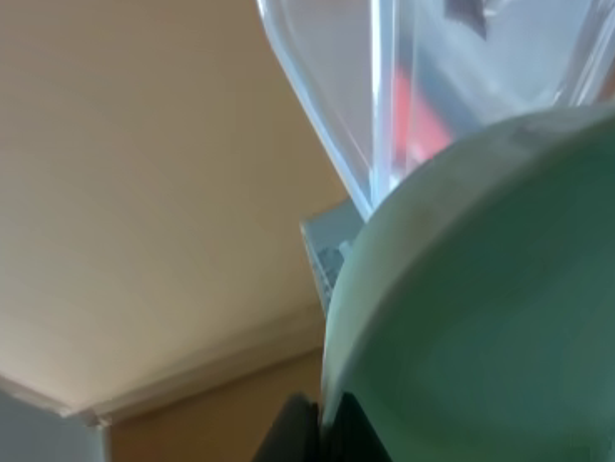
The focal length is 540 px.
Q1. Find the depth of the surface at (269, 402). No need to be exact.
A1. 52 in.

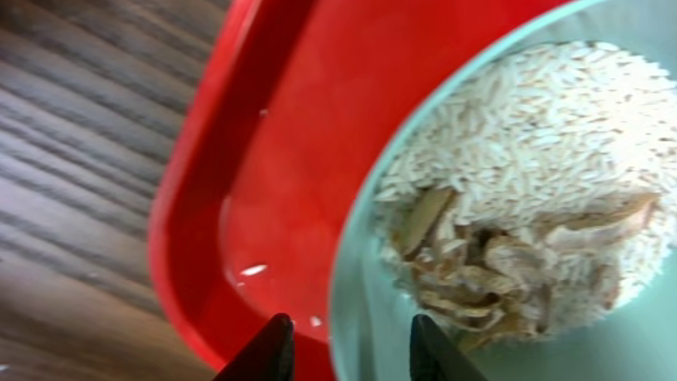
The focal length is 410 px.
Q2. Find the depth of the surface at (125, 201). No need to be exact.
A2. 5 in.

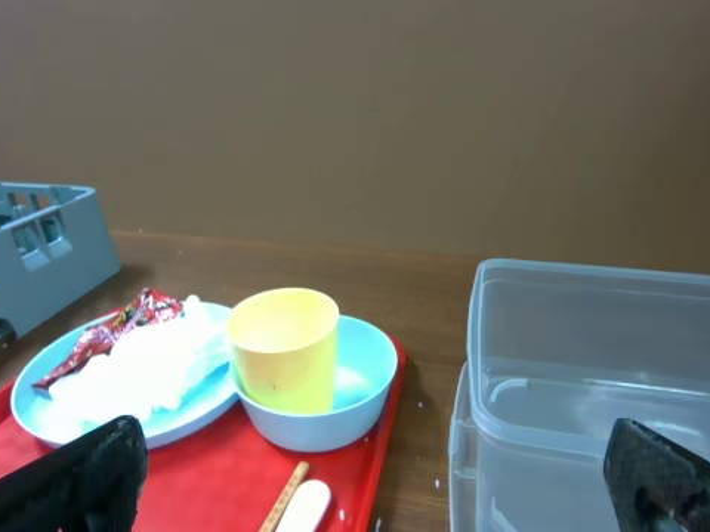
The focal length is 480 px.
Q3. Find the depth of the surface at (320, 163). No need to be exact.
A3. 24 in.

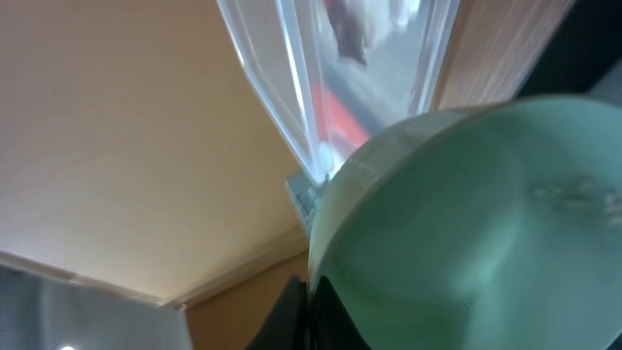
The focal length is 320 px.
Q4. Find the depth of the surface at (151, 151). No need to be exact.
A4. 28 in.

